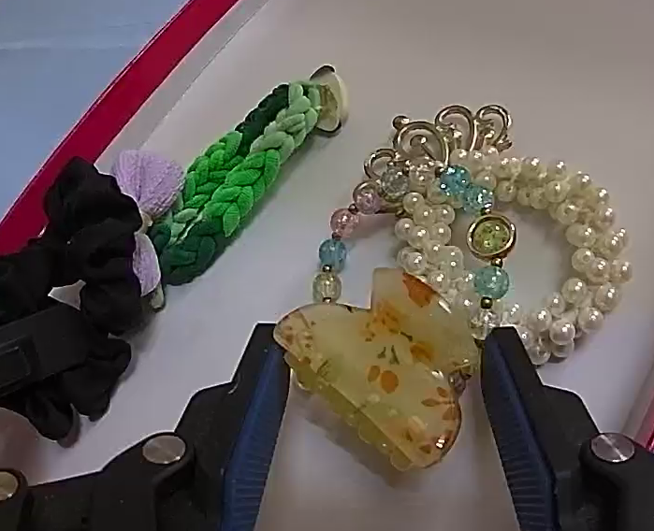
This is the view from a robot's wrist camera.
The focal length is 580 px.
Q: Let me check the distance from the surface at [324, 495] to the surface at [192, 220]. [centimeters]
A: 9.3 cm
Q: Please report the distance between the lens and the surface at [521, 165]. [centimeters]
A: 14.5 cm
Q: In this picture, how far from the camera is the surface at [32, 284] in centimeters?
A: 16.0 cm
Q: Guess how far the surface at [324, 495] is from the lens. [centimeters]
A: 13.7 cm
Q: Taking depth into account, what's the distance between the surface at [32, 284] and the surface at [521, 165] in centimeters?
A: 14.6 cm
Q: Work out which of the surface at [179, 384] and the surface at [576, 228] is closer to the camera.
A: the surface at [576, 228]
Q: depth from camera for the surface at [192, 220]
[centimeters]
A: 18.0 cm
